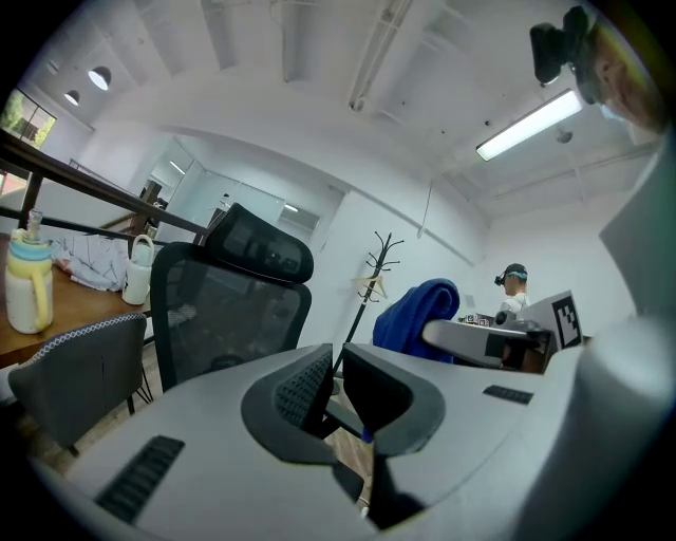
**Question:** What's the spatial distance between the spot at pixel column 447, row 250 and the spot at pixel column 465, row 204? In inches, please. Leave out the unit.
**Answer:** 37.5

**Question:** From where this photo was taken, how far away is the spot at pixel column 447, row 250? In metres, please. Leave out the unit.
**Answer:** 2.045

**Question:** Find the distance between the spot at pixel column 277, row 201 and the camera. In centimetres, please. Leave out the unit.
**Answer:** 349.2

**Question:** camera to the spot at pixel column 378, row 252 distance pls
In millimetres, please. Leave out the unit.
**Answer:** 1825

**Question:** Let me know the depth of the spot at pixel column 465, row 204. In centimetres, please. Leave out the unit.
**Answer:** 210.8

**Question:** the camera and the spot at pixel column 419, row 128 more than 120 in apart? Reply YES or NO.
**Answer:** NO

